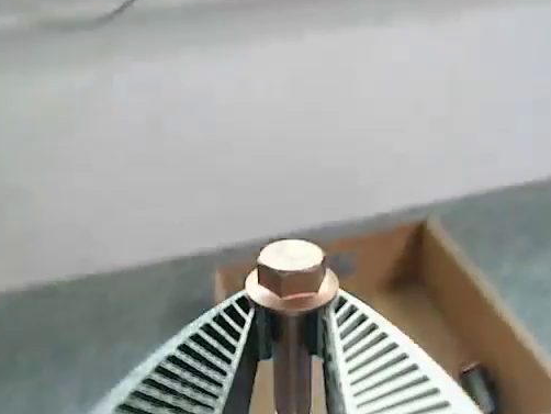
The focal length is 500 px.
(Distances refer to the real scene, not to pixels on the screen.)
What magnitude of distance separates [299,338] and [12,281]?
1.415ft

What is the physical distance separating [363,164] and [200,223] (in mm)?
176

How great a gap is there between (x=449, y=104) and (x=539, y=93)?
0.334 ft

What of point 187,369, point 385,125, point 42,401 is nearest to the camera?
point 187,369

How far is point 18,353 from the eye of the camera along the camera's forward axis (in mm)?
403

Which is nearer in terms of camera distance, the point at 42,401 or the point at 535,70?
the point at 42,401

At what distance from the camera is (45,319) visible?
43.3 cm

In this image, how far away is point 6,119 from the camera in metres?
0.40

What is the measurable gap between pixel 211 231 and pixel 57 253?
0.14 metres

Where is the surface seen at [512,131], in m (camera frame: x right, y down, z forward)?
(0.255, -0.082, 0.529)

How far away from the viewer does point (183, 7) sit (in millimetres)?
385

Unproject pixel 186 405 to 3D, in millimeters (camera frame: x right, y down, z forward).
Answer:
(-15, 34, 87)

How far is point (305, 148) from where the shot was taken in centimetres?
48.1

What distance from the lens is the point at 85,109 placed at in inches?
16.08

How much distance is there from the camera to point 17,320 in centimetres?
43.3

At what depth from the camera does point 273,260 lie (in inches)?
4.50

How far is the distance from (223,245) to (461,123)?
0.28 metres

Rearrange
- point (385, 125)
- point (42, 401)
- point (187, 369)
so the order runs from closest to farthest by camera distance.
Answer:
point (187, 369), point (42, 401), point (385, 125)

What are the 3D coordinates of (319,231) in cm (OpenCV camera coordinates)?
(4.8, 2.6, 52.9)

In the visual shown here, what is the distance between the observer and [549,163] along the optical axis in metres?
0.57

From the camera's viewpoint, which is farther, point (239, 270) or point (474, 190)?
point (474, 190)

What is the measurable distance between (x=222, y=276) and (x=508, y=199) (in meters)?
0.36

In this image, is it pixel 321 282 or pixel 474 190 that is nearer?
pixel 321 282
